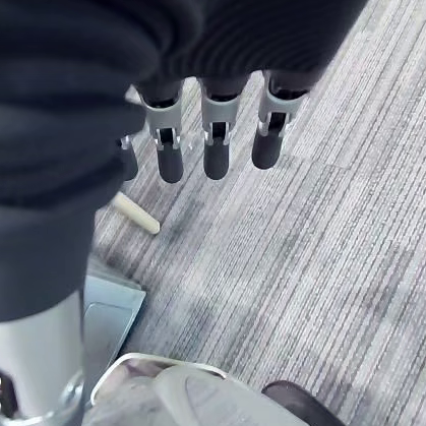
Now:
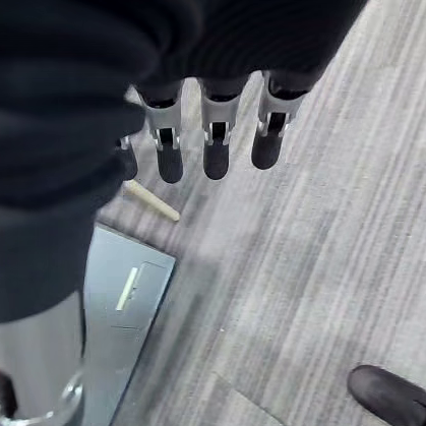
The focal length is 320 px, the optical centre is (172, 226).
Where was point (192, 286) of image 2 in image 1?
[168, 339]
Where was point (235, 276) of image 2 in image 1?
[238, 335]
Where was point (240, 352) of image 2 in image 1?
out of view
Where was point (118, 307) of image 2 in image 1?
hidden
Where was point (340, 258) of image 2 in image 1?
[418, 337]
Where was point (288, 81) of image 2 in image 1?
on the gripper
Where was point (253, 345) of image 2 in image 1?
out of view
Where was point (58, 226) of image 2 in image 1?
on the gripper
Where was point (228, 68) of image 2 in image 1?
on the gripper
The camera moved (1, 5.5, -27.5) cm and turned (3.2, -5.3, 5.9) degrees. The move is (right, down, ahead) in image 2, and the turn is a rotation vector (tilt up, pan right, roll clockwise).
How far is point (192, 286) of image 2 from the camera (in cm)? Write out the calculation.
Same point in image 1: (168, 339)
Lens distortion: small
Without the rotation = (168, 339) rotated by (-3.2, 5.3, -5.9) degrees = (211, 358)
Shift in y = 358 - 286 = 72 px
Pixels from centre = 358 - 226 = 132 px
Depth = (focal length * move down - pixels from centre * move ahead) / shift = (320 * 5.5 - 132 * (-27.5)) / 72 = (1760 - (-3630)) / 72 = 5390 / 72 = 74.9 cm
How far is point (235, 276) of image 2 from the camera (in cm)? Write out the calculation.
Same point in image 1: (238, 335)
Lens distortion: small
Without the rotation = (238, 335) rotated by (-3.2, 5.3, -5.9) degrees = (284, 349)
Shift in y = 349 - 276 = 73 px
Pixels from centre = 349 - 226 = 123 px
Depth = (focal length * move down - pixels from centre * move ahead) / shift = (320 * 5.5 - 123 * (-27.5)) / 73 = (1760 - (-3382.5)) / 73 = 5142.5 / 73 = 70.4 cm
